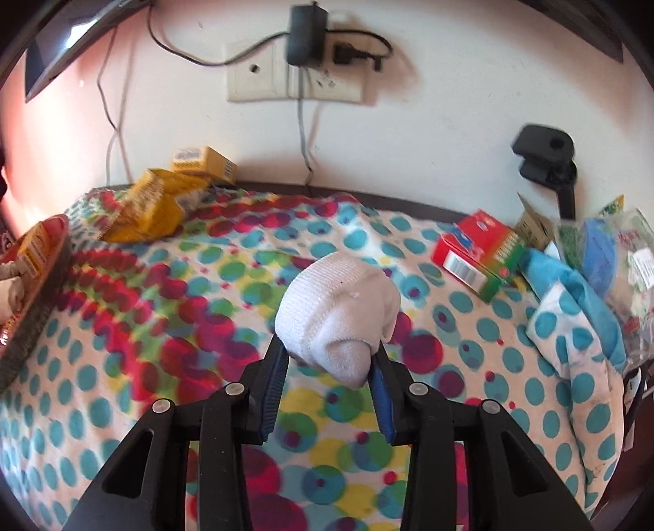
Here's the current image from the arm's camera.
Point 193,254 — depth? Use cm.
roughly 21.3 centimetres
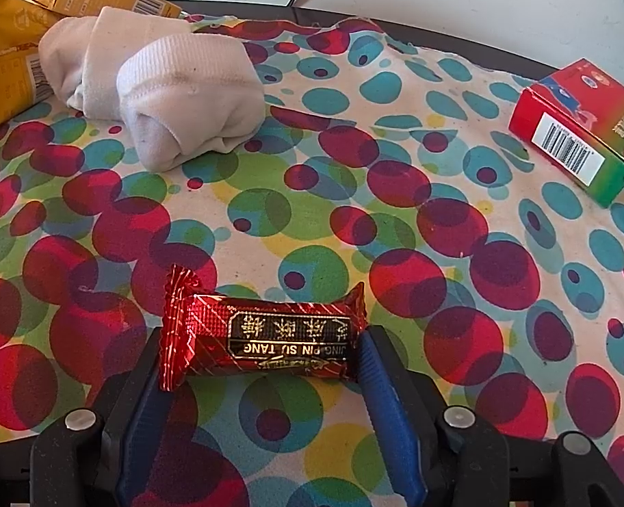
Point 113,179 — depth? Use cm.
roughly 16.4 centimetres
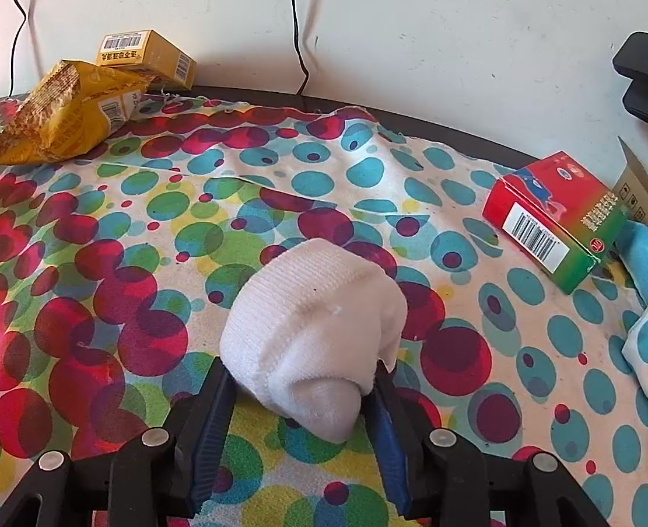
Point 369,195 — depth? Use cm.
roughly 19.6 centimetres
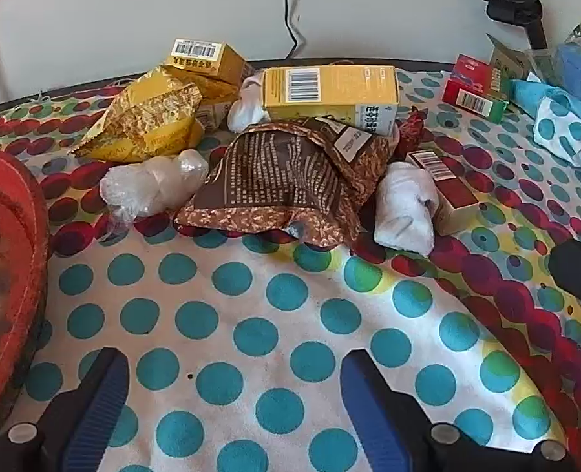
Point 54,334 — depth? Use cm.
roughly 19.7 centimetres
